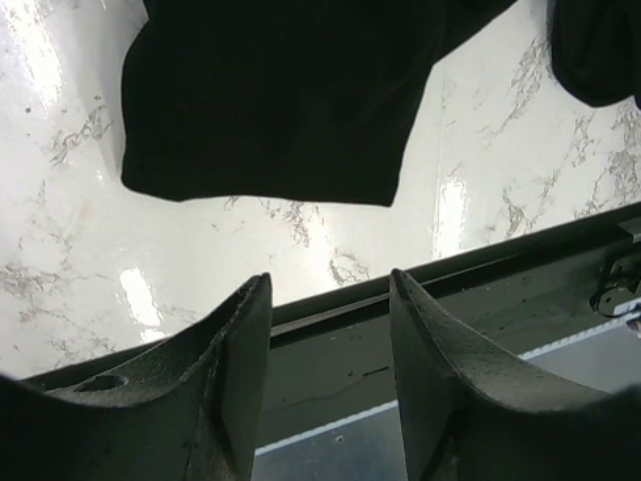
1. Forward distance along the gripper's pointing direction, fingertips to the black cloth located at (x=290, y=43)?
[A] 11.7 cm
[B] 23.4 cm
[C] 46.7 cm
A
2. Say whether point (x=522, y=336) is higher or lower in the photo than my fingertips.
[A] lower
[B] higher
A
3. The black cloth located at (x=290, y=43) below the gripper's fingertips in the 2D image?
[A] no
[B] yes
A
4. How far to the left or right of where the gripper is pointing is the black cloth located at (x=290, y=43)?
Left by 1.7 cm
